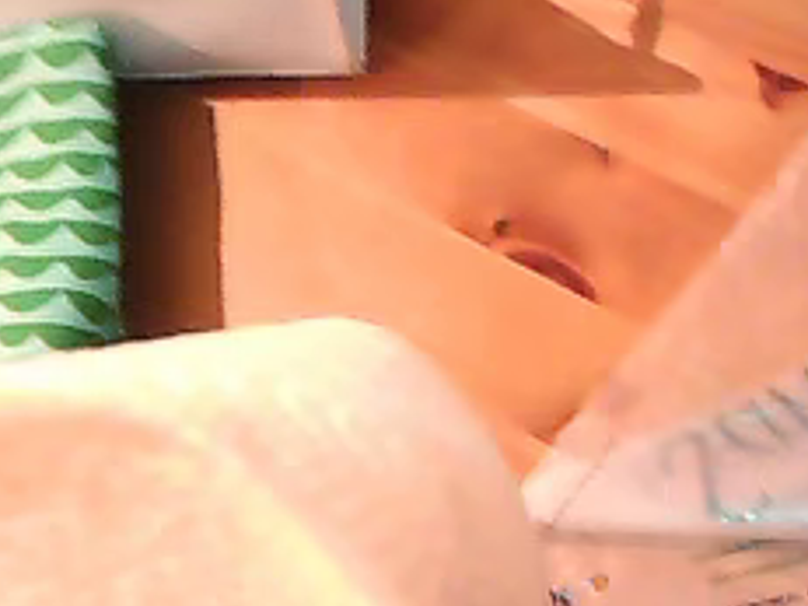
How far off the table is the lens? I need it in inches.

18.7

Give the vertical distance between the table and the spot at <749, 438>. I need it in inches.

0.0

